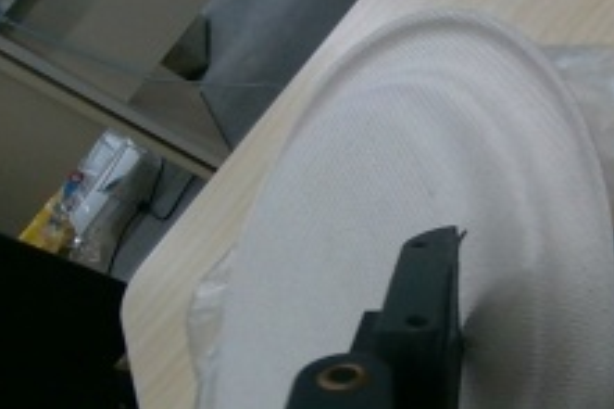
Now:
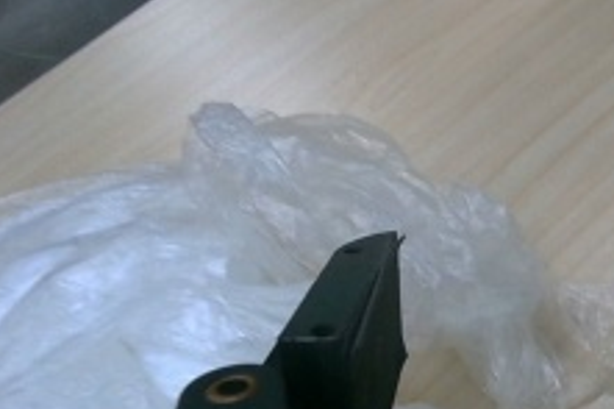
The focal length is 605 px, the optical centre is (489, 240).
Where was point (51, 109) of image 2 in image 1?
[293, 122]
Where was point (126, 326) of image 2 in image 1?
hidden
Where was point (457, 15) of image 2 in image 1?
out of view
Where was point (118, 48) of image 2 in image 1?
[334, 57]
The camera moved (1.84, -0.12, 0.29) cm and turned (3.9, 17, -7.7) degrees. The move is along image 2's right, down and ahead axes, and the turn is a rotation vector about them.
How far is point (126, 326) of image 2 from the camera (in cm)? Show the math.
Match in image 1: hidden, so can't triangulate
Depth: about 13.9 cm
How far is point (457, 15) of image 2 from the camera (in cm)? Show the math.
Match in image 1: out of view, so can't triangulate
Depth: about 25.4 cm
